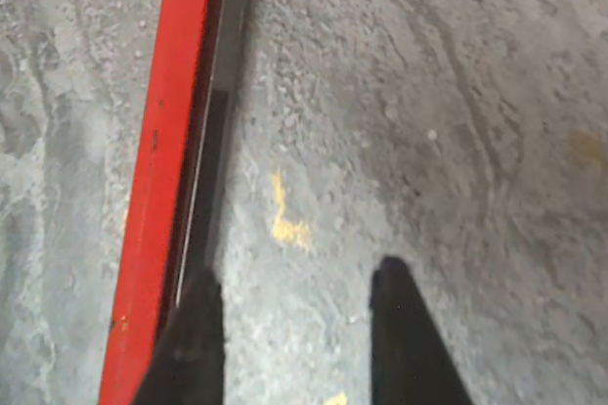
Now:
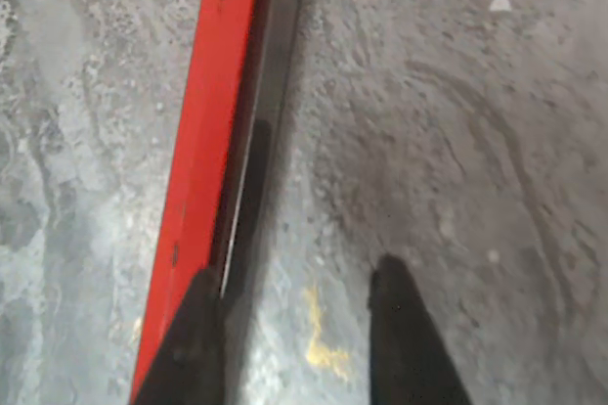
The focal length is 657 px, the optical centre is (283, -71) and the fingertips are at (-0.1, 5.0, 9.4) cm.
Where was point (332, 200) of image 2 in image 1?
[293, 95]
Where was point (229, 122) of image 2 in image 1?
[199, 36]
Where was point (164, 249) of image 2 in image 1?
[146, 142]
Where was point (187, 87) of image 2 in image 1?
[163, 6]
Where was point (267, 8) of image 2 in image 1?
out of view
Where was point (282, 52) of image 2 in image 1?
out of view
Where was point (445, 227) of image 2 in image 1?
[389, 111]
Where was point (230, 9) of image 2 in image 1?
out of view
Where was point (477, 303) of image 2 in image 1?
[418, 176]
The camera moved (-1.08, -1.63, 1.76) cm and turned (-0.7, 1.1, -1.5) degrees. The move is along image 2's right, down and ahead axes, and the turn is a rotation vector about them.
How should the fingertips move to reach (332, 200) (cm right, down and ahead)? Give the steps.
Match in image 1: (293, 95)
Lens distortion: small
With the camera's turn undone = (293, 95) rotated by (0.7, -1.1, 1.5) degrees = (276, 87)
Shift in y = 87 − 200 = -113 px
Pixels from centre = 87 − (-71) = 158 px
Depth = (focal length × move down − pixels from centre × move ahead) ÷ shift = (657 × (-1.63) − 158 × 1.76) ÷ (-113) = (-1070.91 − 278.08) ÷ (-113) = -1348.99 ÷ (-113) = 11.9 cm
Right of the camera ≈ 0.9 cm
Down from the camera ≈ 4.6 cm
From the fingertips = (right, down, depth) − fingertips = (0.9, 4.6, 11.9) − (-0.1, 5.0, 9.4) = (1.0, -0.4, 2.5) cm
Between the fingers? no
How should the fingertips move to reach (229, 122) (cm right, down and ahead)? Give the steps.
Match in image 1: (199, 36)
Lens distortion: small
With the camera's turn undone = (199, 36) rotated by (0.7, -1.1, 1.5) degrees = (184, 26)
Shift in y = 26 − 122 = -96 px
Pixels from centre = 26 − (-71) = 97 px
Depth = (focal length × move down − pixels from centre × move ahead) ÷ shift = (657 × (-1.63) − 97 × 1.76) ÷ (-96) = (-1070.91 − 170.72) ÷ (-96) = -1241.63 ÷ (-96) = 12.9 cm
Right of the camera ≈ -1.1 cm
Down from the camera ≈ 3.6 cm
From the fingertips = (right, down, depth) − fingertips = (-1.1, 3.6, 12.9) − (-0.1, 5.0, 9.4) = (-1.0, -1.4, 3.5) cm
Between the fingers? no
